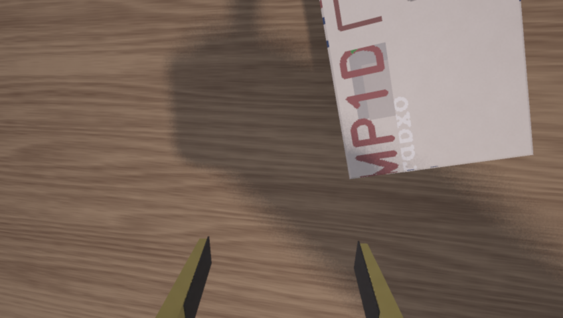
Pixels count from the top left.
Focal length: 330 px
Q1. Camera distance of the box @ (427, 82)?
1: 0.08 meters
2: 0.23 meters
3: 0.16 meters
4: 0.11 meters
A1. 4

Q2. distance from camera to the spot at (198, 91)?
1: 1.29 meters
2: 0.24 meters
3: 0.42 meters
4: 0.73 meters
A2. 2

Q3. Checking: how far is the box @ (427, 82) from the spot at (490, 95)?
A3. 0.02 meters.

Q4. Tell me the distance from the camera to the spot at (74, 122).
1: 0.27 meters
2: 0.45 meters
A4. 1

Q5. I want to know how far the spot at (136, 256) is from the spot at (186, 236).
1: 0.05 meters
2: 0.03 meters
3: 0.11 meters
A5. 1

Q6. camera to the spot at (136, 256) distance pls
1: 1.29 meters
2: 0.46 meters
3: 0.77 meters
4: 0.28 meters
A6. 4

